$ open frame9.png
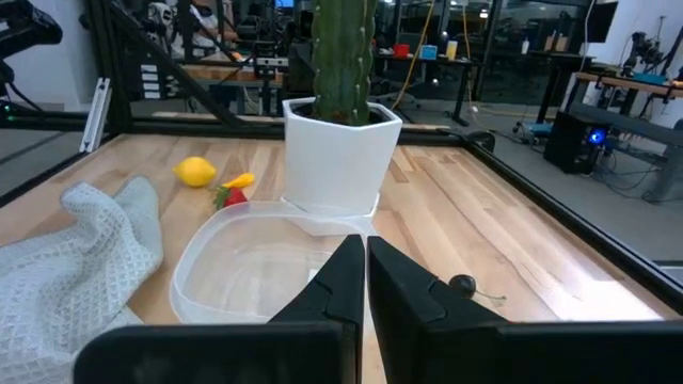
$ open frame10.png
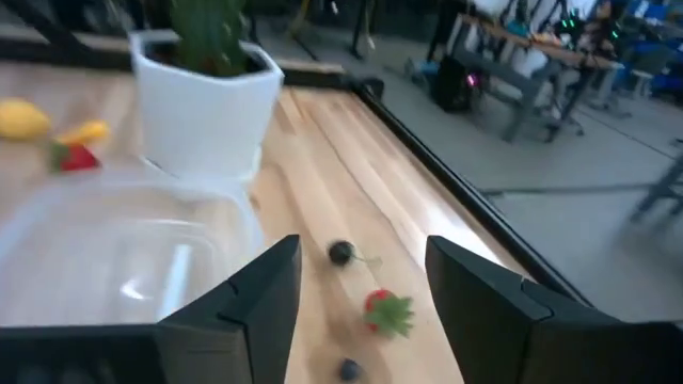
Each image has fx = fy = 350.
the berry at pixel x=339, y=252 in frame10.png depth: 13 in
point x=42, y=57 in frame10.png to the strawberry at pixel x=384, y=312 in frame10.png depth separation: 11 in
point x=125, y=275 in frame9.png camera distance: 11 in
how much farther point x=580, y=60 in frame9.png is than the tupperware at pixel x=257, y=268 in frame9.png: 125 in
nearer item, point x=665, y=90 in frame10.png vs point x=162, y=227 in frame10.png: point x=162, y=227 in frame10.png
